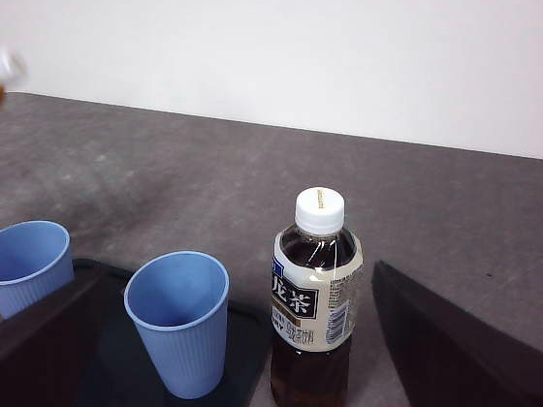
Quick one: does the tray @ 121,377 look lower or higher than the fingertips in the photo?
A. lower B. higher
A
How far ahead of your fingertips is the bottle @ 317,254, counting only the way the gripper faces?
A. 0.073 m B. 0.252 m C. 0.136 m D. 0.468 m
C
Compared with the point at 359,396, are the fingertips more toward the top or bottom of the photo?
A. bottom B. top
B
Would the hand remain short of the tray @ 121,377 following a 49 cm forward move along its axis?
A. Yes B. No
B
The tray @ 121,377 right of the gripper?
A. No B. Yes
A
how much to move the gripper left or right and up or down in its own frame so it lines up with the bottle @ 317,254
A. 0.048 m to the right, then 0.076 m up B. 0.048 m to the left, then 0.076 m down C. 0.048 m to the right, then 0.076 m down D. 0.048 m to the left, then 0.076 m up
C
